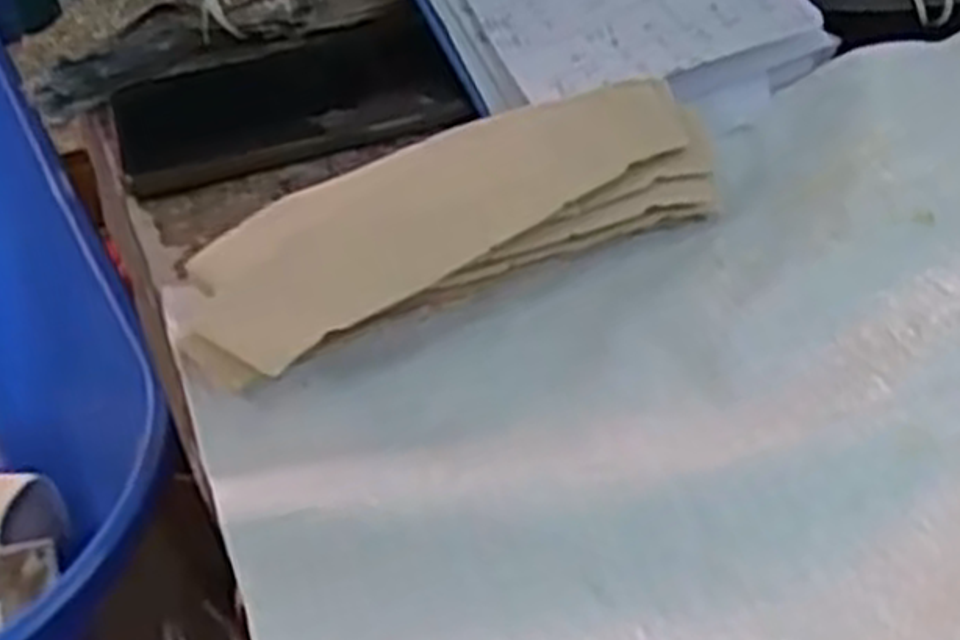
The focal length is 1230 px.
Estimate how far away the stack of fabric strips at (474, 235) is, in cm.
43.9
